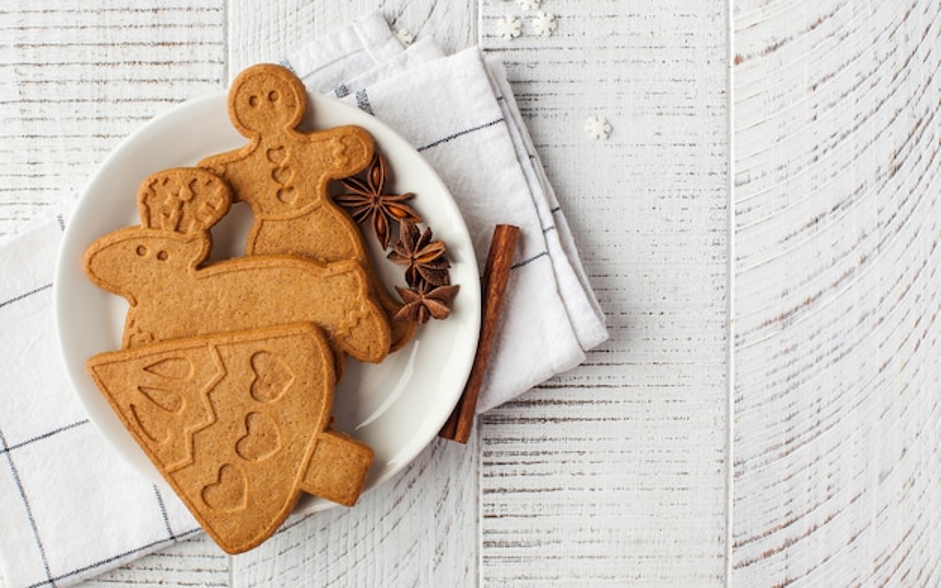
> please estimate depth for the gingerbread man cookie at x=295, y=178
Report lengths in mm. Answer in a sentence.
The gingerbread man cookie at x=295, y=178 is at a depth of 508 millimetres.
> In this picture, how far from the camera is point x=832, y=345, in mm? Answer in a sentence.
Relative to the camera, point x=832, y=345 sits at a depth of 561 millimetres.
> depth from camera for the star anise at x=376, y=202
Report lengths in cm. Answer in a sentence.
The star anise at x=376, y=202 has a depth from the camera of 51.6 centimetres.
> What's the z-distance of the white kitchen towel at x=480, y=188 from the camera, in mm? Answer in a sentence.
Seen from the camera, the white kitchen towel at x=480, y=188 lies at a depth of 536 millimetres.
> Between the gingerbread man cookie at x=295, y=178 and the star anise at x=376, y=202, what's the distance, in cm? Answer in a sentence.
The star anise at x=376, y=202 lies at a distance from the gingerbread man cookie at x=295, y=178 of about 3.2 centimetres.
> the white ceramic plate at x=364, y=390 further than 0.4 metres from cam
Yes.
